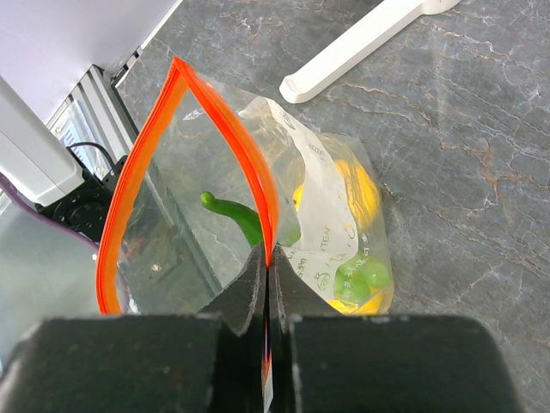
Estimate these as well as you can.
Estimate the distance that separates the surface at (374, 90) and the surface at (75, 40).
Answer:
Around 505 mm, point to point.
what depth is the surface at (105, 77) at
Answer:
I'd estimate 593 mm.
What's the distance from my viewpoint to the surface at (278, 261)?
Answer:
Around 122 mm.
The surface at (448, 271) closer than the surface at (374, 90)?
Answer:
yes
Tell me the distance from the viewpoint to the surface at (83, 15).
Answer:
Approximately 532 mm.
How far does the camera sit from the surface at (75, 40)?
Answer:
I'd estimate 554 mm.
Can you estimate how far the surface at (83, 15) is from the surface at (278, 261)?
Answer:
Roughly 607 mm in a straight line.
